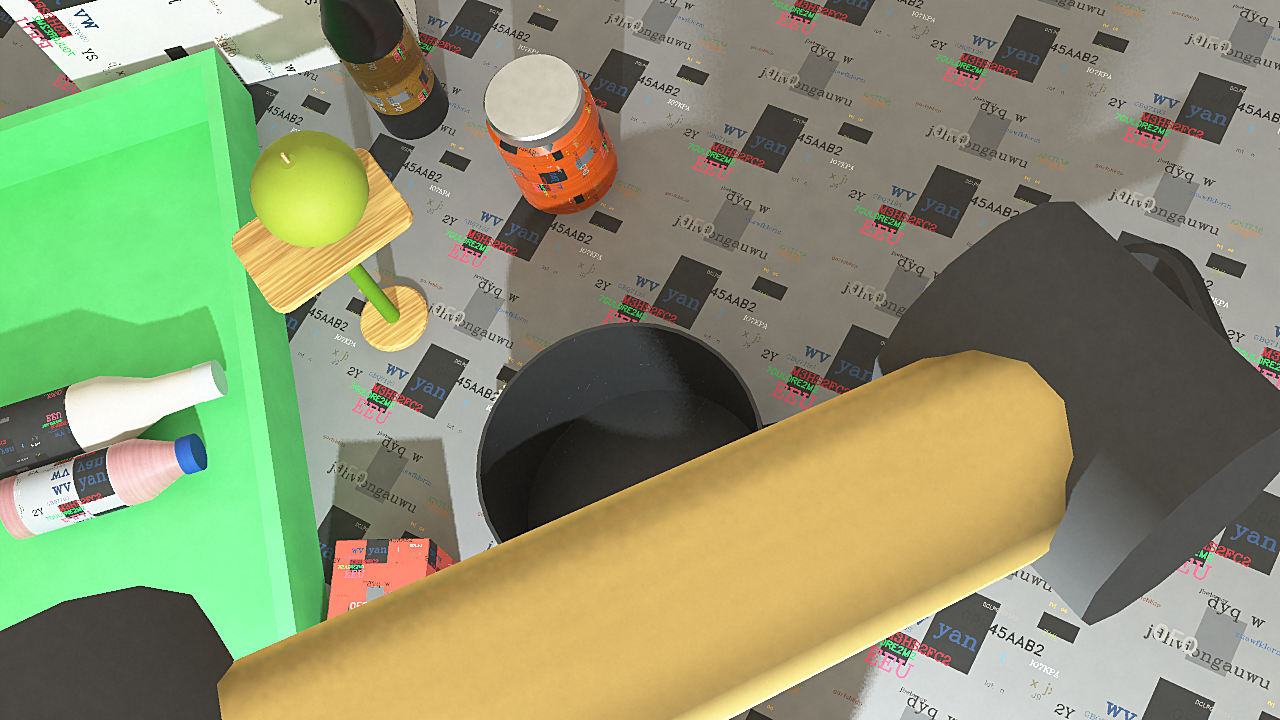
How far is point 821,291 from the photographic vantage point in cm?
121.8

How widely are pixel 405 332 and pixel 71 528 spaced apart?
309 mm

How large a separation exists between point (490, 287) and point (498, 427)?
7.68 inches

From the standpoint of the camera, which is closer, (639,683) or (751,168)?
(639,683)

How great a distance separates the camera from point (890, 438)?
51.4 cm

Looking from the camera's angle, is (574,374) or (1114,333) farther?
(574,374)

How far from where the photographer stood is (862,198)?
4.078 feet

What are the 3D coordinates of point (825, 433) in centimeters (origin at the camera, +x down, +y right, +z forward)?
(2.4, 6.0, 51.7)

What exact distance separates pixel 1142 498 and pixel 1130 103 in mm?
785

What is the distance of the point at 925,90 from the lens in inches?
50.00

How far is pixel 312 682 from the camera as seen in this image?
0.444 metres

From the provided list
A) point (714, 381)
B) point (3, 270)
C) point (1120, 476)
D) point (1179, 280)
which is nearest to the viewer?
point (1120, 476)

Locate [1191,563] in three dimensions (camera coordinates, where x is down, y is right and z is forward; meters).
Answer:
(0.139, 0.375, 1.080)

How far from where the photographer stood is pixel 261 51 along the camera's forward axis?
4.507ft

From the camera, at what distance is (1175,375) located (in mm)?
526

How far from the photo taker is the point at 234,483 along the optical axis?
1.254m

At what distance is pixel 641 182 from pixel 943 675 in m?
0.464

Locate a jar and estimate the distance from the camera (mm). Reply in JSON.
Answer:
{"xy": [550, 133], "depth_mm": 1187}
